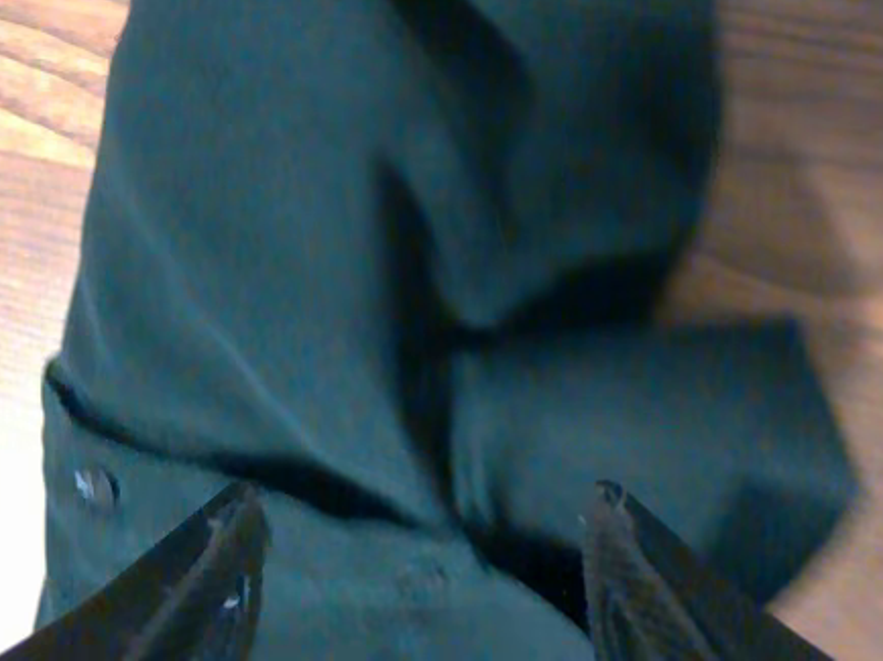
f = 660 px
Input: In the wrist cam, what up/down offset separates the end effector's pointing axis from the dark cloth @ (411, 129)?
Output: In the eye-in-hand camera, the up/down gap between the gripper's aim and the dark cloth is 3.6 cm up.
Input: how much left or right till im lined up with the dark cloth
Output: The lateral shift required before the jaws line up with the dark cloth is 0.4 cm left.
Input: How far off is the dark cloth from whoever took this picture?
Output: The dark cloth sits 18.3 cm from the camera.
